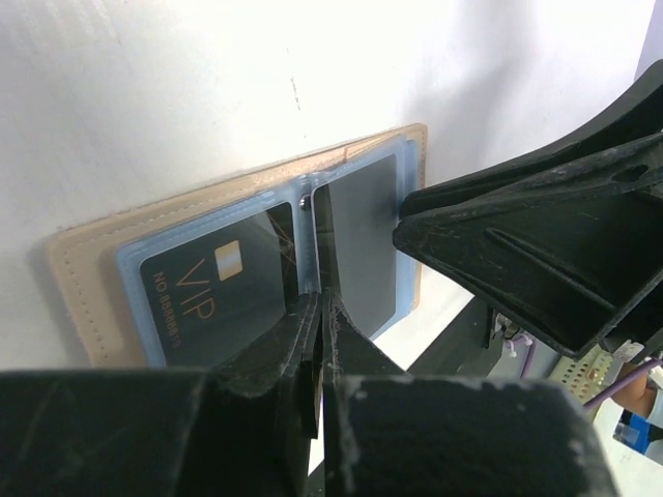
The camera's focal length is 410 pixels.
camera to the surface at (509,268) distance pls
(Unit: inches)

6 inches

whats closer to the camera the surface at (473,241) or the surface at (301,325)

the surface at (301,325)

which is nearer, the surface at (61,137) or the surface at (356,246)

the surface at (61,137)

